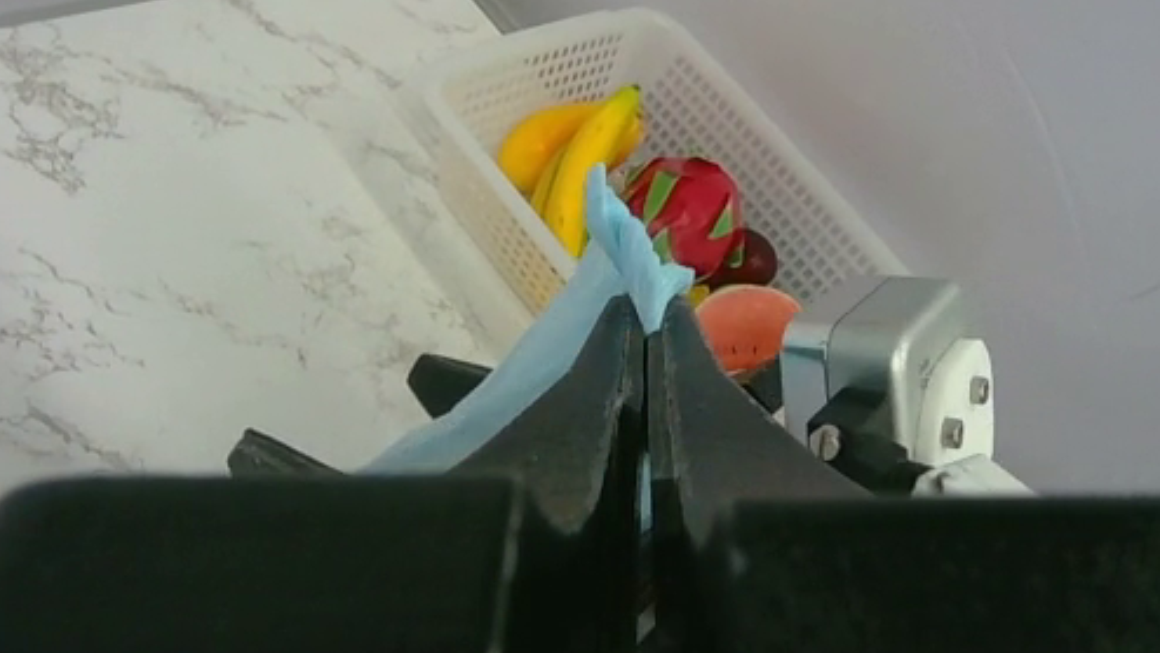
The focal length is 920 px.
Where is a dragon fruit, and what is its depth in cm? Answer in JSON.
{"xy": [686, 200], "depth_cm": 64.5}
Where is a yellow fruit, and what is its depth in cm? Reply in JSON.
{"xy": [541, 135], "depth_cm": 66.9}
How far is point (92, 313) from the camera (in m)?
0.511
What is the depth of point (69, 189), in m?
0.548
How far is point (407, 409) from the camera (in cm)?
56.2
